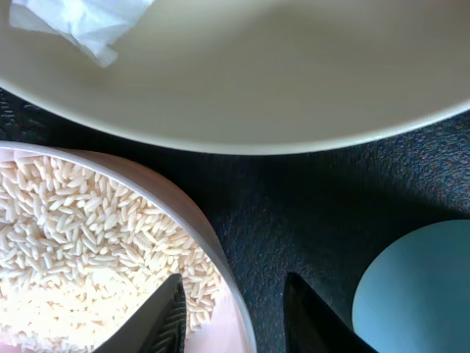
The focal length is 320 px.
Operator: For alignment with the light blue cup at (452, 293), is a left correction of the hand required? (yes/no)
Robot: No.
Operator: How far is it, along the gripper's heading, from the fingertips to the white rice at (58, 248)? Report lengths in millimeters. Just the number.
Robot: 15
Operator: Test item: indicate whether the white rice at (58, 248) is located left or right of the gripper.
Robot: left
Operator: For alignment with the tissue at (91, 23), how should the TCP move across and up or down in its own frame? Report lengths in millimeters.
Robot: 32 left; 72 up
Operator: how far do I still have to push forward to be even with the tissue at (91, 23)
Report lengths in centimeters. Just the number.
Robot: 0.8
